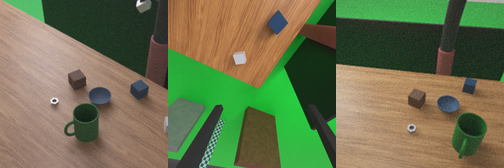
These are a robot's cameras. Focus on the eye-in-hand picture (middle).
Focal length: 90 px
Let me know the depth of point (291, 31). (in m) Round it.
0.3 m.
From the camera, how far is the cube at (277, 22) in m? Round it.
0.3 m.
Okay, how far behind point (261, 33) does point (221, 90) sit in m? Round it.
1.0 m.
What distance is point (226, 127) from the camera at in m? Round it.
1.9 m.
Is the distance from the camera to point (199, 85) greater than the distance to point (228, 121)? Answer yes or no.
No.
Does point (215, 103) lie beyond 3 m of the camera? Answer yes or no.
No.
